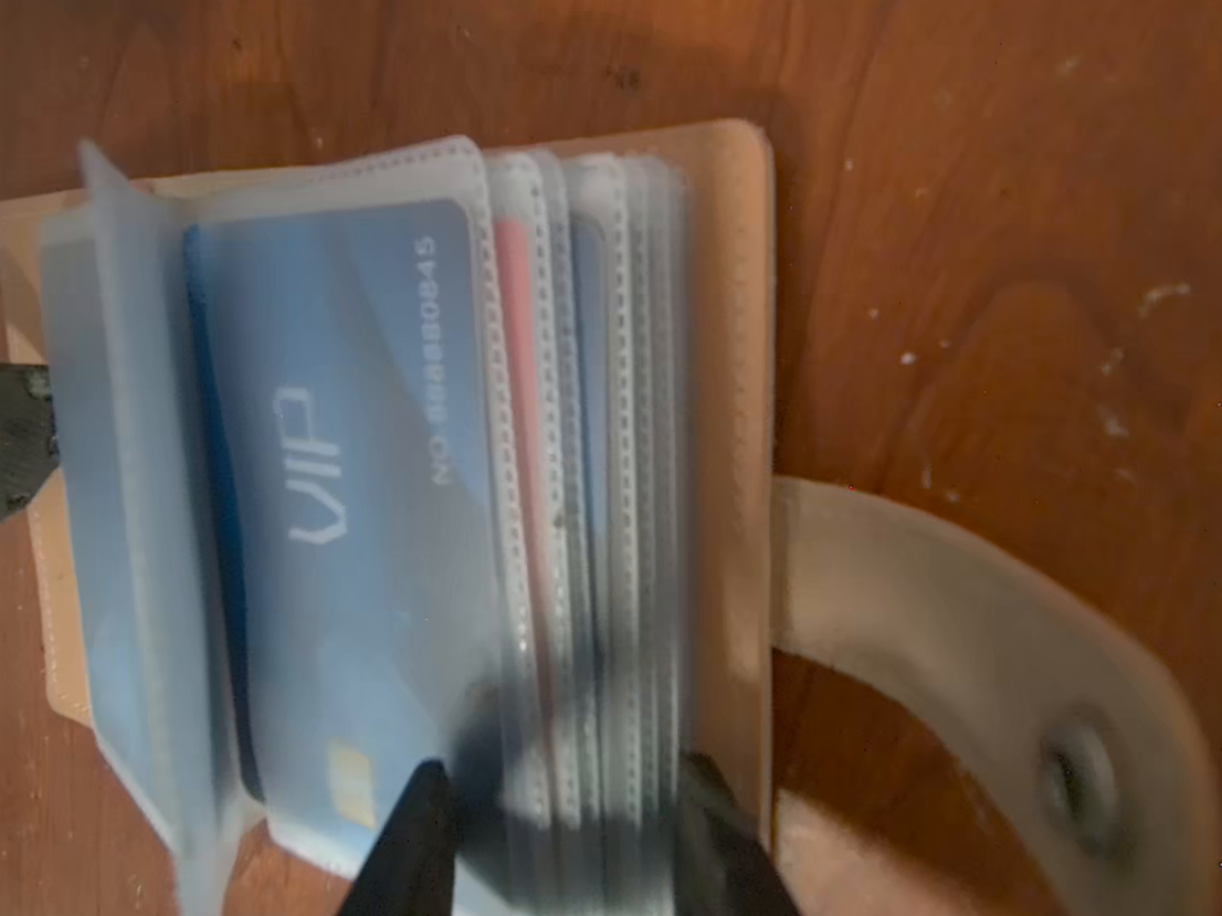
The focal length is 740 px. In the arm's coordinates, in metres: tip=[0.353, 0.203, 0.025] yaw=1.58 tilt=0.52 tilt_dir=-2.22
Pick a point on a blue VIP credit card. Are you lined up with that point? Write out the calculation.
Blue VIP credit card: pixel (337, 343)
Spot straight below the gripper: (574, 803)
Error right in the picture ≈ -0.027 m
Error up in the picture ≈ 0.055 m
Picture right, in the arm's axes = (cos(yaw), sin(yaw)) = (cos(1.58), sin(1.58)) = (-0.009, 1.000)
Picture up, in the arm's axes = (-sin(yaw), cos(yaw)) = (-1.000, -0.009)
Move = error right × picture right + error up × picture up = -0.027 × (-0.009, 1.000) + 0.055 × (-1.000, -0.009) = (-0.055, -0.027) m
New position = tip + move = (0.353, 0.203) + (-0.055, -0.027) = (0.298, 0.176) m
Distance to move = √((-0.055)² + (-0.027)²) = 0.061 m
Lined up (within 0.02 m)? 0.061 ≥ 0.02, so no
